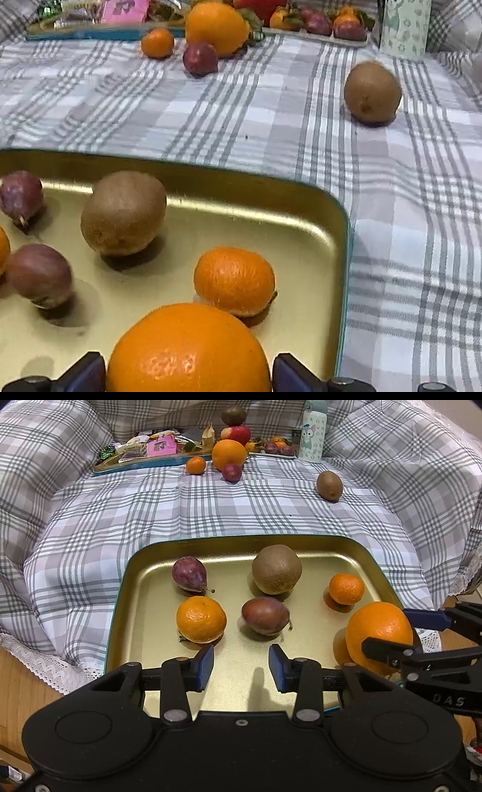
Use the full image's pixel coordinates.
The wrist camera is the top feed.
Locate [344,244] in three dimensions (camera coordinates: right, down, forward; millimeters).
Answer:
(61, 27, 238)

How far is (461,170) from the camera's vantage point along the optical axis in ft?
1.023

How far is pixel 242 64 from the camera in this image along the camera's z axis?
0.462 m

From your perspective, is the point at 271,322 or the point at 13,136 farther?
the point at 13,136

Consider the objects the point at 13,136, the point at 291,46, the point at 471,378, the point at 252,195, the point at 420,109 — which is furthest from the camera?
the point at 291,46

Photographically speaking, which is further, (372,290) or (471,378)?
(372,290)

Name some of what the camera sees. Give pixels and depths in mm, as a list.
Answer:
- large orange (188, 388): 105 mm
- gold tray (300, 211): 282 mm
- loose kiwi (372, 92): 344 mm

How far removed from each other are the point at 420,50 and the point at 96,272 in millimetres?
494

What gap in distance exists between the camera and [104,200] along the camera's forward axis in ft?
0.808

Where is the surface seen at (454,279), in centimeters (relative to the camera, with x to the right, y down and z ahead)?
(14.2, 4.9, 24.6)

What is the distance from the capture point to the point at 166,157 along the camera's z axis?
307mm

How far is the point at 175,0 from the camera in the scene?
0.546 meters

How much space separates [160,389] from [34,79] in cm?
45.8

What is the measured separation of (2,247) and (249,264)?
0.510 ft

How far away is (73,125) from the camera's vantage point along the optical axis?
1.174 feet

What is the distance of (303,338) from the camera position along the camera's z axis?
219mm

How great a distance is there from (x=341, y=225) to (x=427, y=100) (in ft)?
0.828

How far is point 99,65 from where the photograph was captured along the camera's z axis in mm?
469
